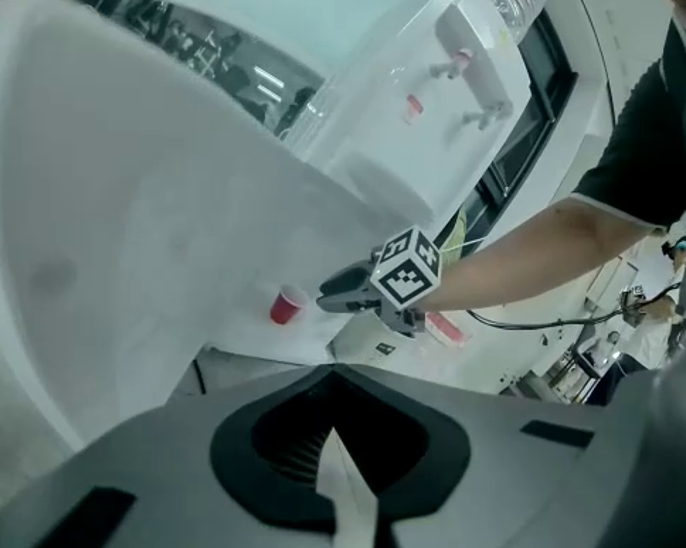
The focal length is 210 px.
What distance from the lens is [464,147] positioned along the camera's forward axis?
33.0cm

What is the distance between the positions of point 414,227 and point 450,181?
0.166 m

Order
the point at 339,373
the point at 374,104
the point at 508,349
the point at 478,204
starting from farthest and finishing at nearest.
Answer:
the point at 478,204, the point at 508,349, the point at 374,104, the point at 339,373

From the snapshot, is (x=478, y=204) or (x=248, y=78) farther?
(x=478, y=204)

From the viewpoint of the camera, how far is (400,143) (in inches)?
11.58

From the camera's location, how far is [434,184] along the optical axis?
357mm

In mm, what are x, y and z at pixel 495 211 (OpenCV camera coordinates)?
(1038, -408, 1266)

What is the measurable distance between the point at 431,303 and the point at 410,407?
281 millimetres

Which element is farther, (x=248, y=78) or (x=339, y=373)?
(x=248, y=78)

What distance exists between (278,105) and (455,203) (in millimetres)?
825

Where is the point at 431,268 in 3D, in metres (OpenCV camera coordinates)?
(0.111, -0.007, 0.260)

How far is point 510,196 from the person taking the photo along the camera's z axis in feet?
3.931

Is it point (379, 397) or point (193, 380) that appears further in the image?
point (193, 380)

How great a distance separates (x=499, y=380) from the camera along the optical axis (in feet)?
3.043

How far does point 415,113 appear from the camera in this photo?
0.273 metres

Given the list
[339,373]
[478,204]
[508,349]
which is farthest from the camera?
[478,204]

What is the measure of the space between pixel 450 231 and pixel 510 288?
2.348ft

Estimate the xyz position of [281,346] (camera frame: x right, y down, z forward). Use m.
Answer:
(-0.148, 0.179, 0.497)

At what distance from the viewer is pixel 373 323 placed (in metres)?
0.558

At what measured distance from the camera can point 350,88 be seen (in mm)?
224

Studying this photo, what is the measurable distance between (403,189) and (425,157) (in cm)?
9.6

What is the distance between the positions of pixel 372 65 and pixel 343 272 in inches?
12.83

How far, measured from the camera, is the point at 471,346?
2.962 ft
